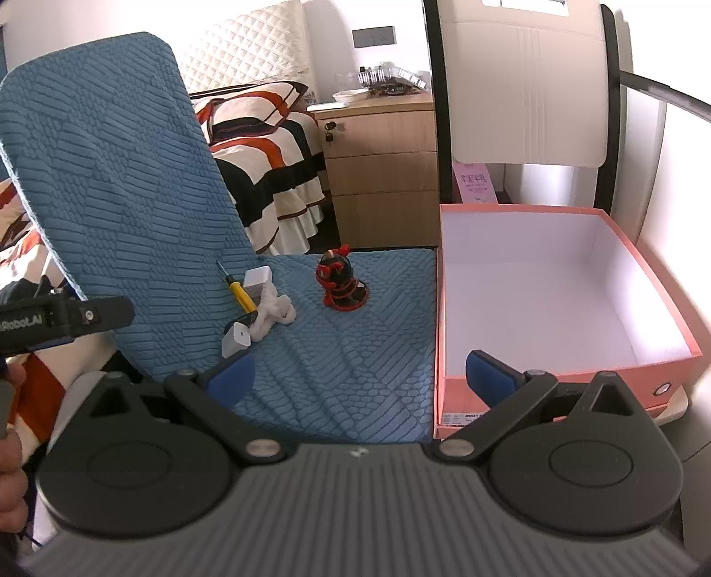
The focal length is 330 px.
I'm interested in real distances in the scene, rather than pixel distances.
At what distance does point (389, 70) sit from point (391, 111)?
0.23m

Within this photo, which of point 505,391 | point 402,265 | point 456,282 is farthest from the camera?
point 402,265

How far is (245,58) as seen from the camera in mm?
1124

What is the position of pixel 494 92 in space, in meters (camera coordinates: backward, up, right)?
(-0.427, 0.284, 0.205)

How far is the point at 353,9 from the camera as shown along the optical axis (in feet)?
3.48

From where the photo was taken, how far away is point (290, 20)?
1033 mm

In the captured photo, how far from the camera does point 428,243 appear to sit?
1264 mm

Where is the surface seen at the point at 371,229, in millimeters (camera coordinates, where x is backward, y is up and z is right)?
(-1251, 173, 34)

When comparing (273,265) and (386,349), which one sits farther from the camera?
(273,265)

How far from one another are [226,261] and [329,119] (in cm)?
64.7

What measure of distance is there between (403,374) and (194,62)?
1.57 meters

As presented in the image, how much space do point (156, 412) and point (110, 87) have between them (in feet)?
1.61

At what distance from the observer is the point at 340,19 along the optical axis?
1.09 m

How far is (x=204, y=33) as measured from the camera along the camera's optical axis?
1.06m

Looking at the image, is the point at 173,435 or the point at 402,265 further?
the point at 402,265

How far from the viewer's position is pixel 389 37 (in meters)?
1.13

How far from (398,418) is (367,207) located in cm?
93.1

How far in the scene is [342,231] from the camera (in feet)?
4.19

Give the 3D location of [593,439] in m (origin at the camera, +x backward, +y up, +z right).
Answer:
(-0.049, -0.034, 0.048)

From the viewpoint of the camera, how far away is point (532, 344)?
1.336 feet

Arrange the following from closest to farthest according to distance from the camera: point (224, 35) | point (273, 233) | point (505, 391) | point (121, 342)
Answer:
point (505, 391) → point (121, 342) → point (273, 233) → point (224, 35)

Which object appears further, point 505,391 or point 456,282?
point 456,282

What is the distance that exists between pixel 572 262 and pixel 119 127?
78.1cm
